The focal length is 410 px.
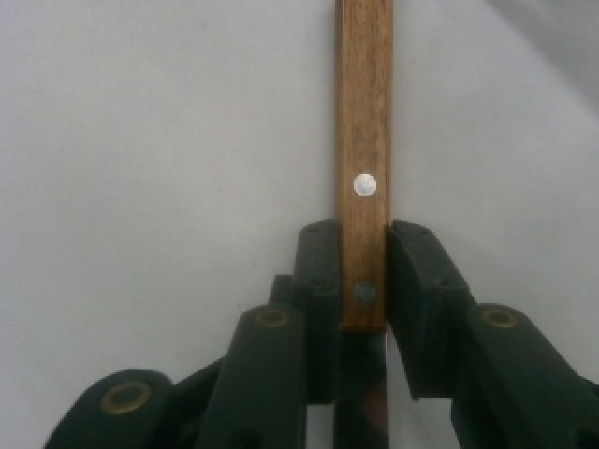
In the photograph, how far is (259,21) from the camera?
124 millimetres

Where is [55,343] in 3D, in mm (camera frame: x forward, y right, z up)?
(113, -65, -32)

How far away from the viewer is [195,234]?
0.116 m

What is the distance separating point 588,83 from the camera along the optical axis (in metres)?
0.116

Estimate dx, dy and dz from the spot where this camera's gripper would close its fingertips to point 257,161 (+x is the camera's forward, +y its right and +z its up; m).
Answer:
(0.006, -0.028, 0.025)

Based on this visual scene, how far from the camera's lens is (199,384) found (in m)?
0.064

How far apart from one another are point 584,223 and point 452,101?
52 mm

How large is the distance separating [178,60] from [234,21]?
0.021 m

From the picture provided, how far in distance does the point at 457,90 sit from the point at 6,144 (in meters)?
0.132

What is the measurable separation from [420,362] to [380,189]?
3.7 cm

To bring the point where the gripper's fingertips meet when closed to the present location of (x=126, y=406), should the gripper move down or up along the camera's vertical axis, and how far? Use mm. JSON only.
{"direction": "down", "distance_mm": 17}

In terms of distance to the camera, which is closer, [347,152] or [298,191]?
[347,152]

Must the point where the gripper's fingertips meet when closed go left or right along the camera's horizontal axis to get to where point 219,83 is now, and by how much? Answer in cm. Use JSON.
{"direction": "left", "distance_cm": 4.0}

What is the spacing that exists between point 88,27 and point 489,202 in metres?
0.130

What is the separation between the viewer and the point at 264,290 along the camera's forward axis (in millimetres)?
112

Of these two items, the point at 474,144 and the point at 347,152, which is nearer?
the point at 347,152

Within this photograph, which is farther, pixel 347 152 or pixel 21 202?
pixel 21 202

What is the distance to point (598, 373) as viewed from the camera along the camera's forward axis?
104 mm

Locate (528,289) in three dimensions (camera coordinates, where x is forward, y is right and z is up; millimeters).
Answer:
(108, 64, -18)

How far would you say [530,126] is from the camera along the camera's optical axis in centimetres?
11.5

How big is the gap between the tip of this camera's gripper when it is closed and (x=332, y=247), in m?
0.030

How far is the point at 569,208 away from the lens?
0.364 feet

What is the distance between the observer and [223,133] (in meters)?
0.120

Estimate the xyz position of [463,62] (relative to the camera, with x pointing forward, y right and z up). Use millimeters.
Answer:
(119, 49, 49)
